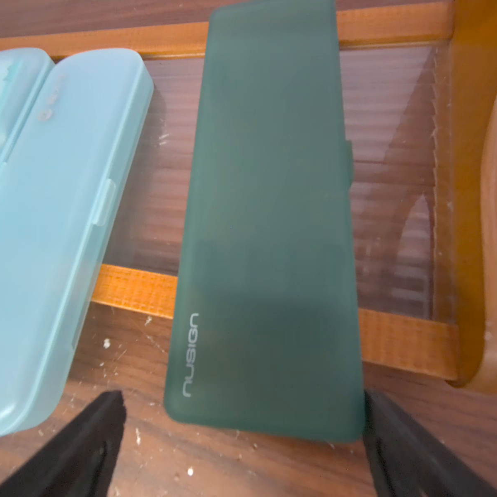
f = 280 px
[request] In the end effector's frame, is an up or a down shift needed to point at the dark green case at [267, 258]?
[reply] Up.
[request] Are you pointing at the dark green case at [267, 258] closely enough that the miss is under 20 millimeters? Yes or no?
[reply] No.
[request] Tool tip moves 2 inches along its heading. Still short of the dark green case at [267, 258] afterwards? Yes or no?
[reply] No.
